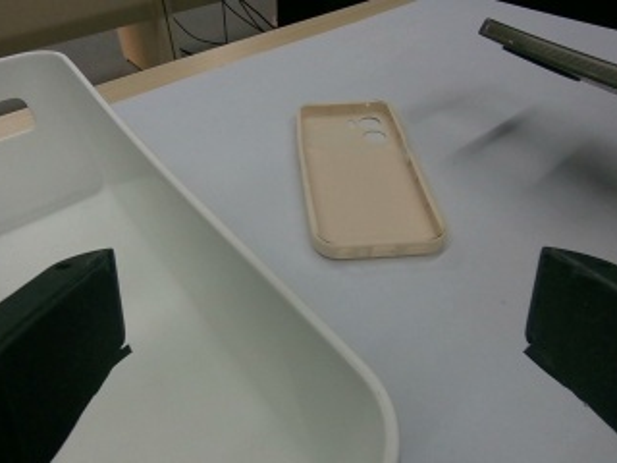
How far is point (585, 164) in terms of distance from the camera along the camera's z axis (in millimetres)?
316

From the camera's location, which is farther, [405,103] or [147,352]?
[405,103]

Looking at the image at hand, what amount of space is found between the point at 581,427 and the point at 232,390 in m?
0.151

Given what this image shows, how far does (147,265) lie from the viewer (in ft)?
0.780

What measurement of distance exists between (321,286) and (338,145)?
0.454 ft

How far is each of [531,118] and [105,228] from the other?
34.9 centimetres

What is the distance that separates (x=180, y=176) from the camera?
0.303 meters

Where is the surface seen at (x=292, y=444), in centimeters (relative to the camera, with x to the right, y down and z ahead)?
(-0.7, 8.8, 17.2)

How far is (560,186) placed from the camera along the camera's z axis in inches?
11.77

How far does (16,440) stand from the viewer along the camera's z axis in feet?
0.191

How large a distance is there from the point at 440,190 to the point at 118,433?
0.240m

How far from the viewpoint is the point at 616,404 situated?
0.240ft

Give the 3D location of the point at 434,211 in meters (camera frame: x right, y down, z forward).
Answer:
(0.080, -0.013, 0.270)

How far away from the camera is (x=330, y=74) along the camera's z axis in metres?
0.425

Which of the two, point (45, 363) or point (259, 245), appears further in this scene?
point (259, 245)

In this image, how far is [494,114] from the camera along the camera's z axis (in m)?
0.368

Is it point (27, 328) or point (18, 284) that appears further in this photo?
point (18, 284)

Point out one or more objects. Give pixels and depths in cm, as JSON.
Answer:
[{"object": "beige case", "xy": [369, 184], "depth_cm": 29.6}, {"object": "bin", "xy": [174, 290], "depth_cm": 22.5}]
